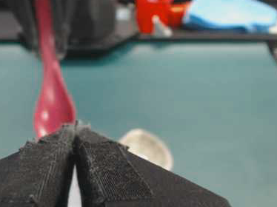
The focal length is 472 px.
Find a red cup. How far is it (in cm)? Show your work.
Pixel: (152, 7)
Endpoints: (136, 10), (171, 8)
Apparent size = √((171 − 136)² + (10 − 8)²) = 35 px
Real size ≈ 5.9 cm
Distance = focal length × real size ÷ apparent size = 472 × 5.9 ÷ 35 = 79.6 cm
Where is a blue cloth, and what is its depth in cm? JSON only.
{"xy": [227, 9], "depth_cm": 85.8}
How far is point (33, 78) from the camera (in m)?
0.687
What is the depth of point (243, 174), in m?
0.528
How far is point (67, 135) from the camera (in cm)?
10.9
